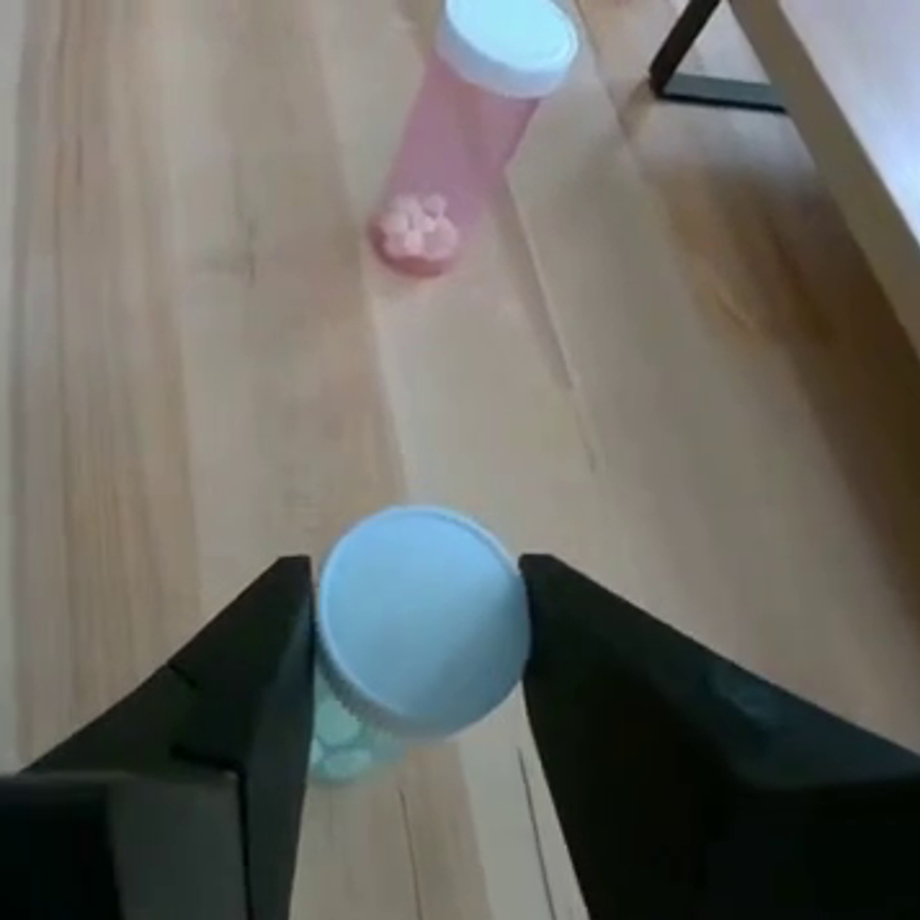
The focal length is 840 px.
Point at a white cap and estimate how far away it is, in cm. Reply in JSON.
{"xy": [421, 601], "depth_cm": 9.7}
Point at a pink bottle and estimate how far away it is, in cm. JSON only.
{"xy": [506, 42], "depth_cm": 14.9}
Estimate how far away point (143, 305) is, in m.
0.177
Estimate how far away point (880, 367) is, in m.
0.221
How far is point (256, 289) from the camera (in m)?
0.186
